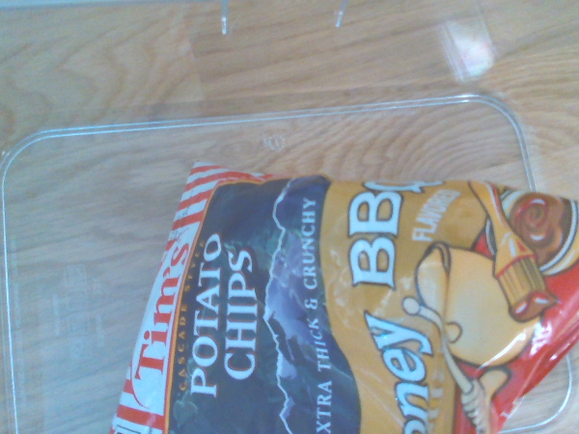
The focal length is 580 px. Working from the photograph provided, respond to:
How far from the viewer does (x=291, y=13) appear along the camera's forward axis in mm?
286

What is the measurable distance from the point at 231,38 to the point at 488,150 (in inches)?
5.36

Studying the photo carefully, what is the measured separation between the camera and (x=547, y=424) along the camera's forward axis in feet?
0.871

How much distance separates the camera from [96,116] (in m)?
0.263

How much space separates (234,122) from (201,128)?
0.62 inches

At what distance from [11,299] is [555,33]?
0.290 m

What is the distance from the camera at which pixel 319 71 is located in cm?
28.2

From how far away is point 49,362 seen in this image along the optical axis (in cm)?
24.3

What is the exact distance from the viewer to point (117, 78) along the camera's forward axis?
0.878ft

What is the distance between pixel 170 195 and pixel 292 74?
0.082m

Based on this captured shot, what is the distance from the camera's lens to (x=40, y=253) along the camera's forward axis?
0.250 meters

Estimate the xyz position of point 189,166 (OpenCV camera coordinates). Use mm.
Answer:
(-45, -23, 264)

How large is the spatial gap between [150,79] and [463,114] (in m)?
0.152

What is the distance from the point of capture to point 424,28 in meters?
0.295

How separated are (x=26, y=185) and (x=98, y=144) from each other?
35 millimetres

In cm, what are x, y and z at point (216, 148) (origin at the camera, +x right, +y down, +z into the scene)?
(-3.3, -3.2, 26.8)

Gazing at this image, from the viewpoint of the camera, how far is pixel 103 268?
25.2cm

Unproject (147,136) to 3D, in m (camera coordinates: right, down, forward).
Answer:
(-0.064, -0.036, 0.265)
